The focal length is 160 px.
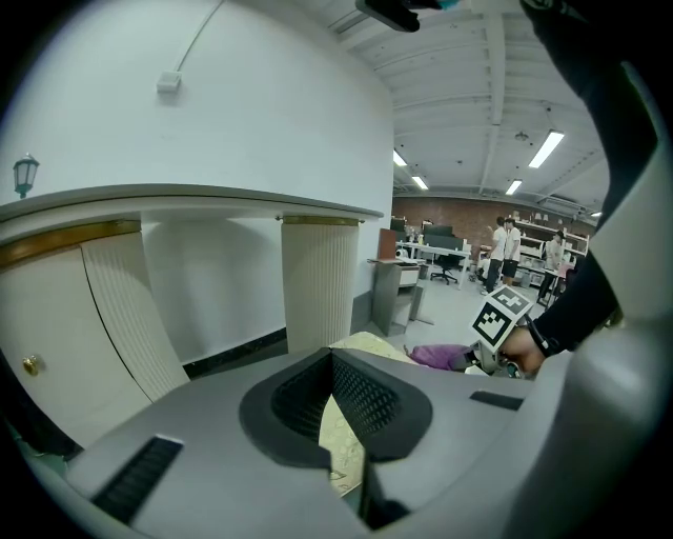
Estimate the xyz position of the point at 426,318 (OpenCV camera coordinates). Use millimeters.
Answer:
(1169, 606, 1759)

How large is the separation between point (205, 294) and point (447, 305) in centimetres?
277.8

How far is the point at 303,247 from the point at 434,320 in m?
1.95

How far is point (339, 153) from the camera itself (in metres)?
0.95

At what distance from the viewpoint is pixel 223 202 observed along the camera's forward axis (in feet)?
0.61

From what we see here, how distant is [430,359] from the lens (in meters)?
0.29

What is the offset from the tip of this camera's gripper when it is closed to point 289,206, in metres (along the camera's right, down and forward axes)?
(-0.087, -0.170, 0.164)

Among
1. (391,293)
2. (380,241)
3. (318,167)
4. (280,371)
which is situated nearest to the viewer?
(280,371)

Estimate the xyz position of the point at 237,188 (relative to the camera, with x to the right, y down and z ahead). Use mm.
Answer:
(-128, -109, 180)

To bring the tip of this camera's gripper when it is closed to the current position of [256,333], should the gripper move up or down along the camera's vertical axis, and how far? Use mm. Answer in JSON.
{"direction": "down", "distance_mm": 299}

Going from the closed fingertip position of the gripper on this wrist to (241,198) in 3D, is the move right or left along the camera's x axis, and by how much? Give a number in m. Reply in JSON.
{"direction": "left", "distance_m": 0.143}

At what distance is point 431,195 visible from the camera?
4827 mm

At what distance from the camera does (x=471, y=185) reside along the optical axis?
148.38 inches

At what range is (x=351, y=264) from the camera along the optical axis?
0.53 metres

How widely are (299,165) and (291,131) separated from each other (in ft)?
0.66

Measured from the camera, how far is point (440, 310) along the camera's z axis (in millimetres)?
1956

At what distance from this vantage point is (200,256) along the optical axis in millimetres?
535

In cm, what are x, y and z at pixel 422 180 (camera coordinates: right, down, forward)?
(273.8, -273.7, 408.4)

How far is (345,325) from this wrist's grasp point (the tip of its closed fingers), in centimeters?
52.0

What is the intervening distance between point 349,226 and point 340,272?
145mm

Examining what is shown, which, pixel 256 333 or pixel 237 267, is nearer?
pixel 237 267

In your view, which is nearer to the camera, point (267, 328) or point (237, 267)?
point (237, 267)

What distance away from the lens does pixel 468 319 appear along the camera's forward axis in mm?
1669

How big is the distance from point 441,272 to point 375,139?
11.944 ft

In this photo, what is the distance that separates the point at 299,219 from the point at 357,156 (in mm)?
1028

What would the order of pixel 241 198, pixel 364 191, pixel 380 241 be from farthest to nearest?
pixel 380 241
pixel 364 191
pixel 241 198

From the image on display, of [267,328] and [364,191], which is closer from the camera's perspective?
[267,328]
